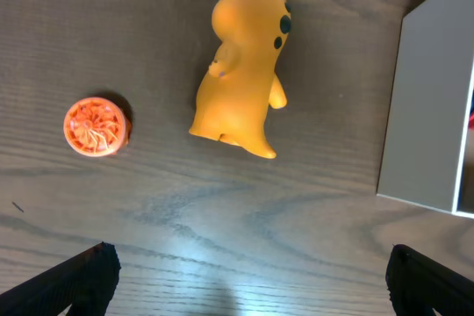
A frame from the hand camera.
Along the camera's axes (x right, y down, z forward), how many cm is the yellow toy from the gripper's fingertips in x, in y, and in z? Make each value positive if it lies on that axis's positive side of the fingertips.
=> (0.2, -13.7, 12.1)
In the camera's frame, with x right, y down, z forward, what is the (x, y, z) position of the small orange disc in cm?
=> (-13.1, -2.8, 24.5)
